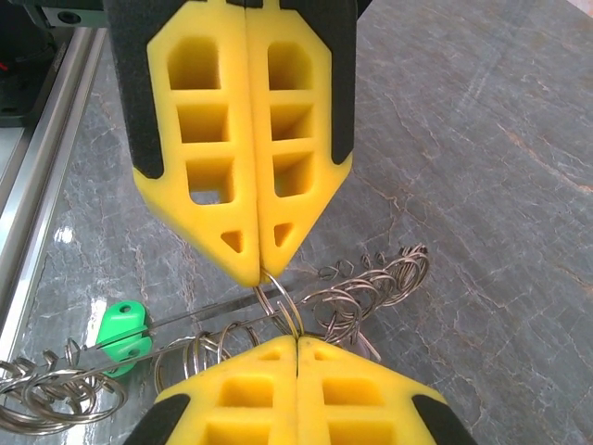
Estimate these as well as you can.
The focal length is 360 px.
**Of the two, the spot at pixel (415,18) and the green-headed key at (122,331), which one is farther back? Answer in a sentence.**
In terms of distance to the camera, between the spot at pixel (415,18) and the green-headed key at (122,331) the larger belongs to the spot at pixel (415,18).

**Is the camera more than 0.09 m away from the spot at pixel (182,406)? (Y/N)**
N

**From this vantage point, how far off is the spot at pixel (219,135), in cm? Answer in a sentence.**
The distance between the lens and the spot at pixel (219,135) is 8.7 cm.

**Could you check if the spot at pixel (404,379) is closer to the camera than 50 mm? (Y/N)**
N

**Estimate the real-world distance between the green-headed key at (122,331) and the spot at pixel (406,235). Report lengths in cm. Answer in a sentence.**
The green-headed key at (122,331) and the spot at pixel (406,235) sit about 19.1 cm from each other.

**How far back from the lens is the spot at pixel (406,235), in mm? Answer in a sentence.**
In this image, the depth of the spot at pixel (406,235) is roughly 262 mm.

